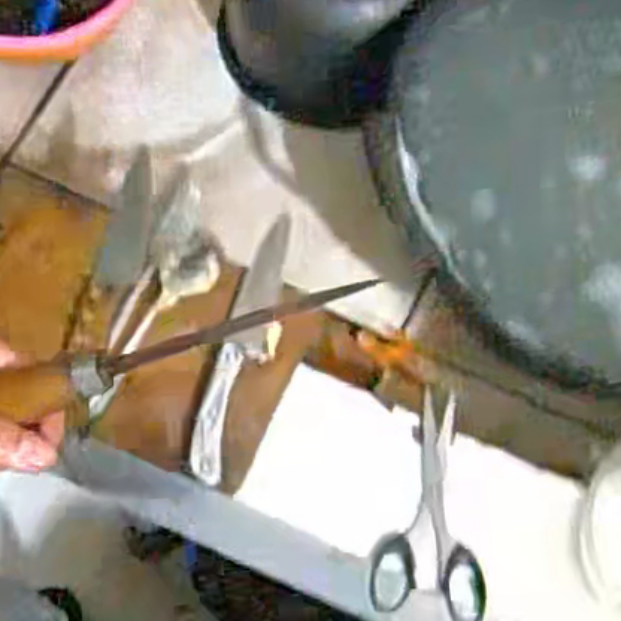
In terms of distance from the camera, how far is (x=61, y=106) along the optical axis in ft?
3.045

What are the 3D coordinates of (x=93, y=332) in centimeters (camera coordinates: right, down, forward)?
(-14.8, 1.5, 64.6)

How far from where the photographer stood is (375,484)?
0.643 metres

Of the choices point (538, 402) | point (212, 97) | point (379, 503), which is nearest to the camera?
point (379, 503)

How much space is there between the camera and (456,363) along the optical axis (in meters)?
0.835

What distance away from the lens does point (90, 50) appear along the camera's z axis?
90.6 cm

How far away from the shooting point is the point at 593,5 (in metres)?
0.820

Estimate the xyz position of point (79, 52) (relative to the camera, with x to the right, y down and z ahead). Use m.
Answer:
(-0.220, -0.245, 0.907)

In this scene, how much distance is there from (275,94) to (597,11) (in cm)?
29.3

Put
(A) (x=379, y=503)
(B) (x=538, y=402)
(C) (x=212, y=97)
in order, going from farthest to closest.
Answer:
(C) (x=212, y=97), (B) (x=538, y=402), (A) (x=379, y=503)

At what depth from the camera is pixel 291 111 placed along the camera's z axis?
922 millimetres

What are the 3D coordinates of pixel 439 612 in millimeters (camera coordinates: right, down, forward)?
(106, 252, 811)

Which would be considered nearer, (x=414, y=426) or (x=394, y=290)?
(x=414, y=426)

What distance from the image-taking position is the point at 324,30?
34.45 inches

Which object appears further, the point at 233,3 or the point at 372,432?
the point at 233,3

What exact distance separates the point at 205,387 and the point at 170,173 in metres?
0.339

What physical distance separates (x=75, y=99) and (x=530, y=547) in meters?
0.591

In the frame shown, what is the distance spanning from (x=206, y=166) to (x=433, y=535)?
1.433ft

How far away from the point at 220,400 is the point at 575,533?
248 mm

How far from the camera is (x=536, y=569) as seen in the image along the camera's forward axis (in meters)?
0.651

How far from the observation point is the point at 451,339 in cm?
83.3

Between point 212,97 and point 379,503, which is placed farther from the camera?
point 212,97

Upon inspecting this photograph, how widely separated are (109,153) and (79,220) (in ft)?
0.771
